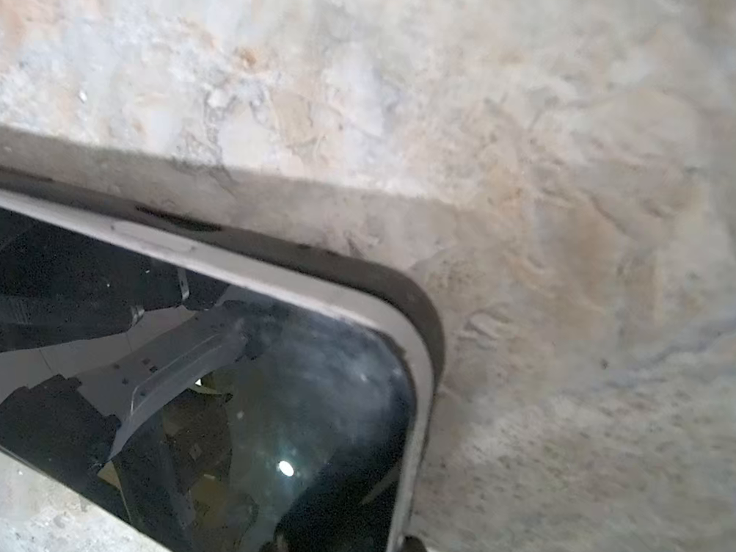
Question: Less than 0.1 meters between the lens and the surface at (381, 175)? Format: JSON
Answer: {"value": true}

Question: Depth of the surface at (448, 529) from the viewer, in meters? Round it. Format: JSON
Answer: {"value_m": 0.10}

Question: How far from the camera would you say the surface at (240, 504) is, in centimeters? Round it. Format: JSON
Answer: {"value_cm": 10}

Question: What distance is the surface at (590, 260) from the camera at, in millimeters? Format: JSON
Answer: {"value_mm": 76}

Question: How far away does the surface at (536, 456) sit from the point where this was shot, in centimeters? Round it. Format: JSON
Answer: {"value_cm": 9}

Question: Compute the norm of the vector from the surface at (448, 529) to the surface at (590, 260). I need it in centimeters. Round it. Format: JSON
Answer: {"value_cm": 6}

